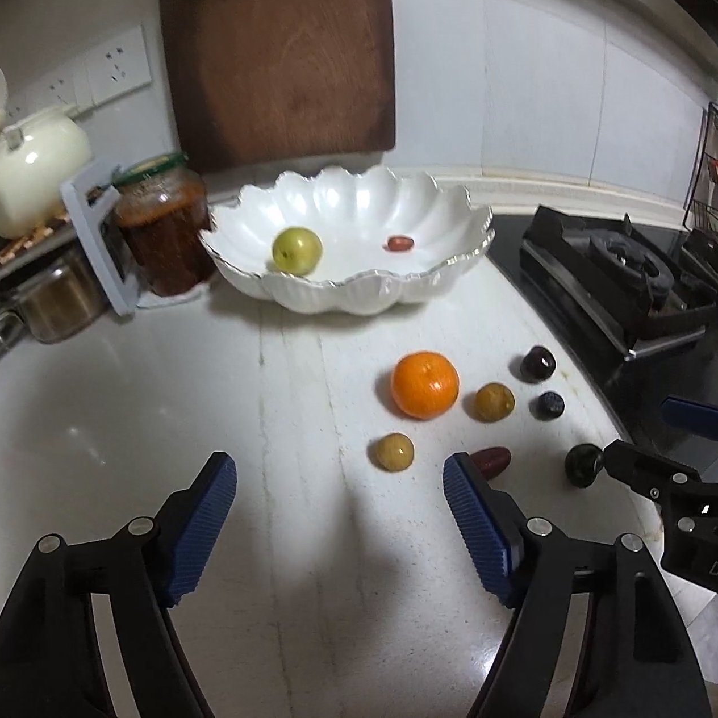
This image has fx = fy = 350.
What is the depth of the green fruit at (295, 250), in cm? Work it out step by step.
Real size ≈ 4.7 cm
Endpoints: (273, 244), (320, 257)
Size in the image = √((320 - 273)² + (257 - 244)²) = 49 px
Depth = focal length × real size / size in the image = 350 × 4.7 / 49 = 33.6 cm
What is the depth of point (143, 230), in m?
0.281
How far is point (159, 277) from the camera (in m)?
0.330
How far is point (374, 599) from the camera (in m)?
0.153
